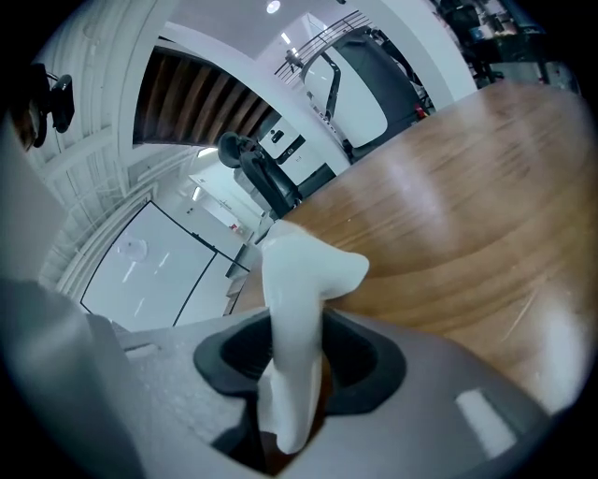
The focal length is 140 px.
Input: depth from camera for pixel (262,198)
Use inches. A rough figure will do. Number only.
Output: 83
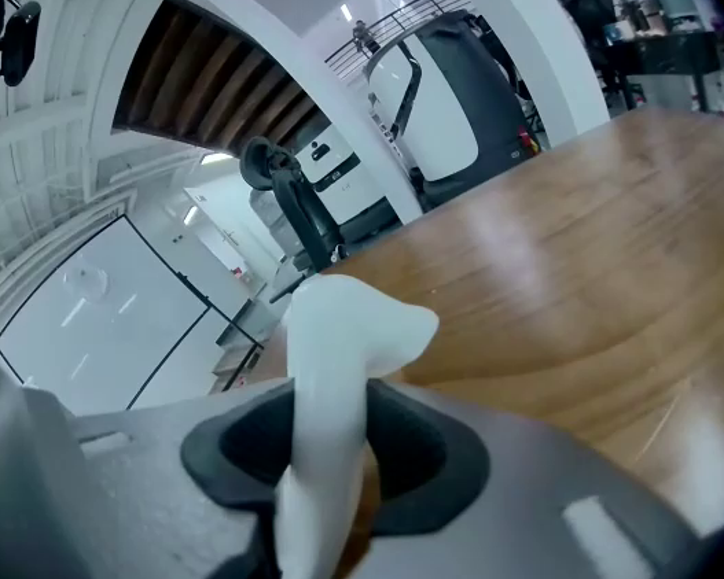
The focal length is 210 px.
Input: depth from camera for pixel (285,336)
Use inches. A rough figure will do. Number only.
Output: 15
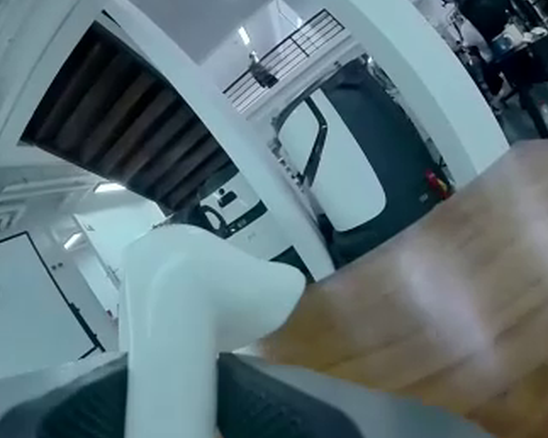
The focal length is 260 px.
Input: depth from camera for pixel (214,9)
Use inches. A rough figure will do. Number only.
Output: 188
